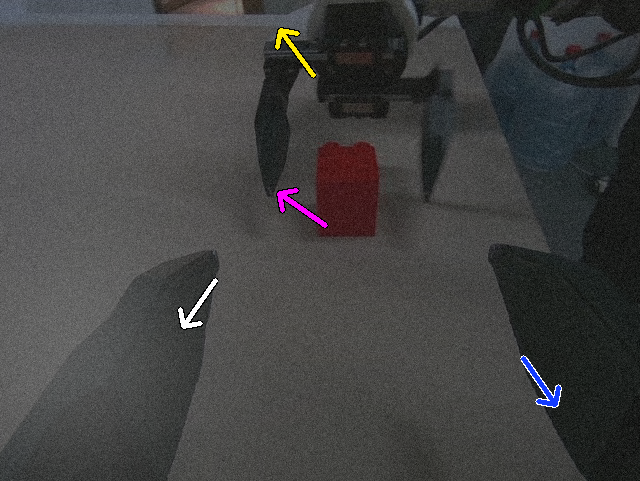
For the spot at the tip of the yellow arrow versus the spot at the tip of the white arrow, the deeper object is the spot at the tip of the yellow arrow.
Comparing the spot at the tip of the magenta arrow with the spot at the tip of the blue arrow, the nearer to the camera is the spot at the tip of the blue arrow.
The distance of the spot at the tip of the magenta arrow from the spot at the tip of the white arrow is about 17.2 centimeters.
